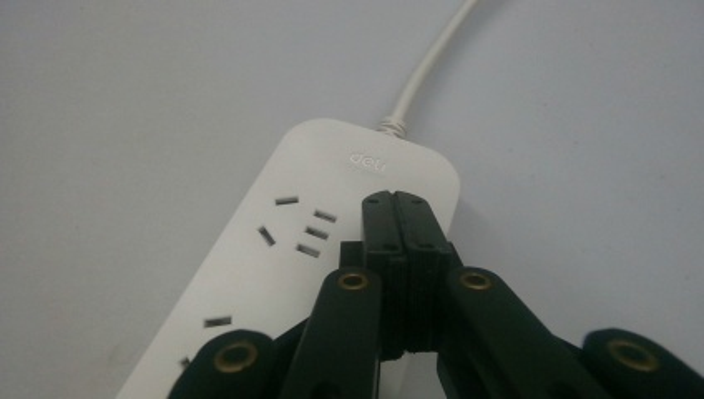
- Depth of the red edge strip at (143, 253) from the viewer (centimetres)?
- no red edge strip visible
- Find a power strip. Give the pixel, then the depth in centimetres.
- (249, 275), 11.3 cm
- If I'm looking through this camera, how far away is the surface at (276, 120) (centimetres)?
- about 18.5 cm
